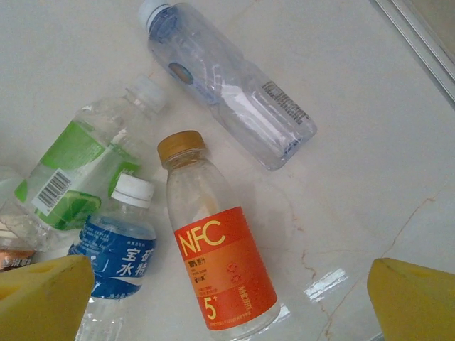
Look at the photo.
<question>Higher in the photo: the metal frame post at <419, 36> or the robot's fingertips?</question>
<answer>The metal frame post at <419, 36></answer>
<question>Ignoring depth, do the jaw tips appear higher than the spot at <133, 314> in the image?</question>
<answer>Yes</answer>
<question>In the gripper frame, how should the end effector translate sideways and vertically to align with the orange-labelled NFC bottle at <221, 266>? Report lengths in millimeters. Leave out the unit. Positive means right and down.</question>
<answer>[-5, +74]</answer>
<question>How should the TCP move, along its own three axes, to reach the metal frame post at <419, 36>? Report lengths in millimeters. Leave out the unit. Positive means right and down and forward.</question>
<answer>[+184, -68, +231]</answer>
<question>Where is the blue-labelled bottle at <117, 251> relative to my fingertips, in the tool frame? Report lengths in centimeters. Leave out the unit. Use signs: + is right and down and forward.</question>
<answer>[-7.9, +6.8, +8.1]</answer>
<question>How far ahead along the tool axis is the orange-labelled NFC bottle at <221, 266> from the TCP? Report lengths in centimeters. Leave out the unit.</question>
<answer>7.4</answer>
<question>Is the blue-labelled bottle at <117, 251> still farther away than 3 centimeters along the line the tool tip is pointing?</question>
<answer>Yes</answer>
